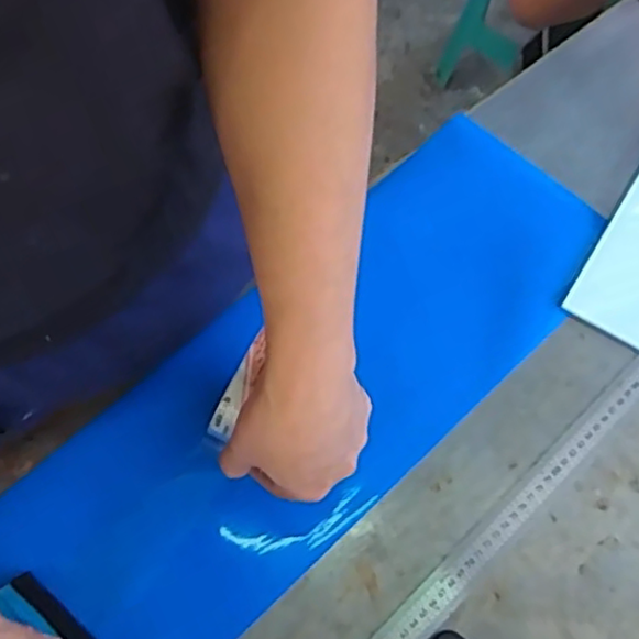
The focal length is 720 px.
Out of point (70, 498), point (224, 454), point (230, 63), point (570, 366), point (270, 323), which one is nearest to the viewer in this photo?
point (230, 63)

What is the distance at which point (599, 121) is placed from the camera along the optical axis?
0.710 metres

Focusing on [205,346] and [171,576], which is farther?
[205,346]

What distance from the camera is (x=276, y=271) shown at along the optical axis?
0.372m

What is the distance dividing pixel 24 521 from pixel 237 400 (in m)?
0.192

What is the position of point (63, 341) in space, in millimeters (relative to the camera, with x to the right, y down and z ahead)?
(-165, 14, 453)

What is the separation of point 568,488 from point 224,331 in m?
0.291

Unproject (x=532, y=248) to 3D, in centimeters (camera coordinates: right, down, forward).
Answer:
(18.5, -6.1, 64.8)

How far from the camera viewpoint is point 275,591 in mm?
510

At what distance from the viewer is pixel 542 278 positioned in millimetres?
633

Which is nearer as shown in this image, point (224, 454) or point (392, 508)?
point (224, 454)

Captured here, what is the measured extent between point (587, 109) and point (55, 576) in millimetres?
627

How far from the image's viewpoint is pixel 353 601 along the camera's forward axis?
0.508 meters

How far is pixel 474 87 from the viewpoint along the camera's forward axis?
5.405 ft

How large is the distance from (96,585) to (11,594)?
58 mm

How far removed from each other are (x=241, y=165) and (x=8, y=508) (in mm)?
330

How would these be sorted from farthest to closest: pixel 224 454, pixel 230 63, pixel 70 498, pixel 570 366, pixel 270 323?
pixel 570 366 > pixel 70 498 > pixel 224 454 > pixel 270 323 > pixel 230 63

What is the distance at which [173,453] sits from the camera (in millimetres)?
543

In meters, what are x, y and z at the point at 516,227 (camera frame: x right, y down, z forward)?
(0.173, -0.081, 0.658)

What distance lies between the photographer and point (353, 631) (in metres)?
0.499

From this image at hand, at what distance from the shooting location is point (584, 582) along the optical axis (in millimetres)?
525

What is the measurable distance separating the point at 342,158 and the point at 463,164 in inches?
14.41

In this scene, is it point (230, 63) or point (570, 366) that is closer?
point (230, 63)
